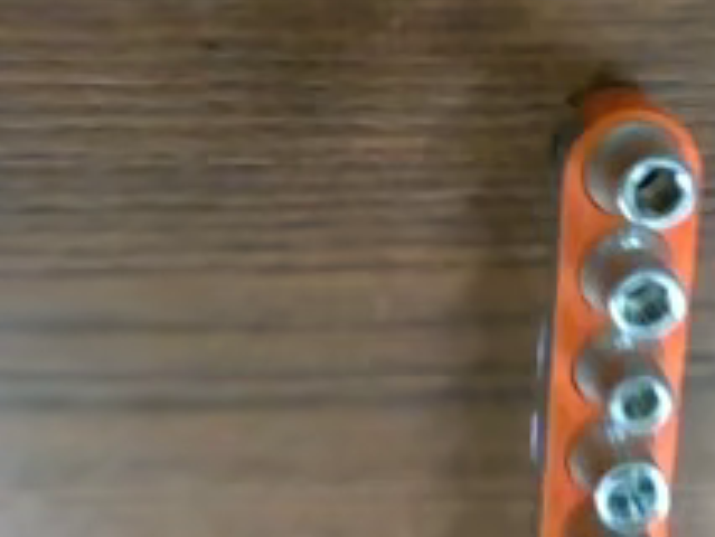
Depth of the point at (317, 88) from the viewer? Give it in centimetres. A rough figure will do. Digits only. 13
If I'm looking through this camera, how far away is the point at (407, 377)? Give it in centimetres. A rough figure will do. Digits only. 15
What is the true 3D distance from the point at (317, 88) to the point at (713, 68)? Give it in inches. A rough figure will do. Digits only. 2
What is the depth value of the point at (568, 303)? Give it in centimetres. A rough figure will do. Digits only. 13
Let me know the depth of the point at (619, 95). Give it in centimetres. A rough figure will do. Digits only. 13
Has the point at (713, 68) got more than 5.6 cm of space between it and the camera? yes
